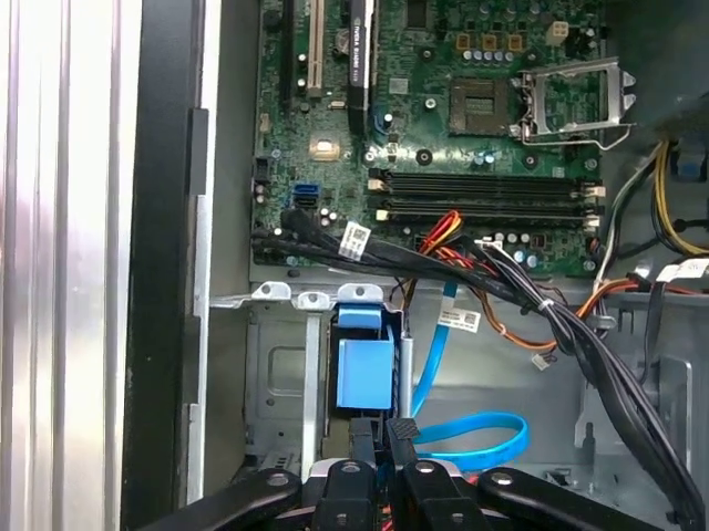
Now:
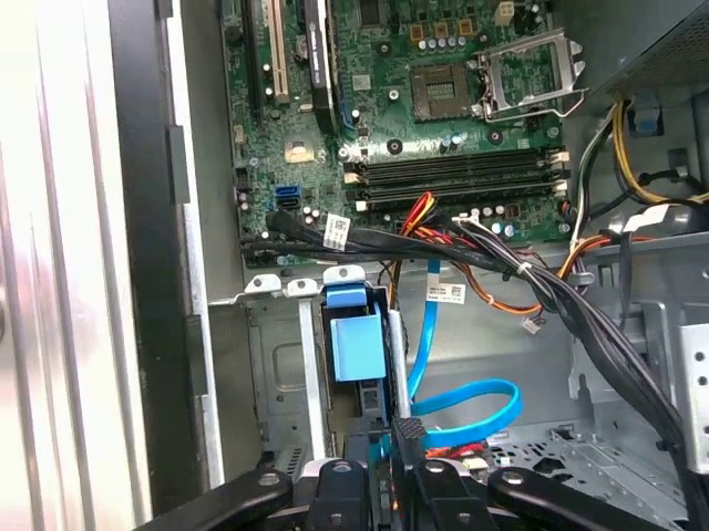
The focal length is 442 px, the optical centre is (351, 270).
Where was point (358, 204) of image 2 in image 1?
[379, 212]
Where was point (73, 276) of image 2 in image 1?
[74, 246]
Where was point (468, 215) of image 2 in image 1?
[491, 239]
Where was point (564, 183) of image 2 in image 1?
[597, 219]
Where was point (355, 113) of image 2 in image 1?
[387, 117]
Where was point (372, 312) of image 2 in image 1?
[385, 337]
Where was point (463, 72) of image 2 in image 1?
[506, 89]
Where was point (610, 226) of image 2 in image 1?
[637, 269]
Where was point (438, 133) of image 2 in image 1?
[471, 149]
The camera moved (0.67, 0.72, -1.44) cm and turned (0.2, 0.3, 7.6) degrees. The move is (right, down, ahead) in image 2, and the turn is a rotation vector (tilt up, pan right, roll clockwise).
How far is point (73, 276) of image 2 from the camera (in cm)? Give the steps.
Same point in image 1: (74, 246)
Lens distortion: small
With the camera's turn undone = (74, 246) rotated by (-0.2, -0.3, -7.6) degrees = (70, 285)
Shift in y = 285 − 276 = 9 px, too small to triangulate
Estimated depth ≈ 34.4 cm
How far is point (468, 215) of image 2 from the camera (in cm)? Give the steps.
Same point in image 1: (491, 239)
Lens distortion: small
With the camera's turn undone = (491, 239) rotated by (-0.2, -0.3, -7.6) degrees = (483, 223)
Shift in x = 483 − 468 = 15 px
Pixels from centre = 483 − 351 = 132 px
Depth = (focal length × move right − pixels from centre × move ahead) / shift = (442 × 0.67 − 132 × (-1.44)) / 15 = (296.14 − (-190.08)) / 15 = 486.22 / 15 = 32.4 cm
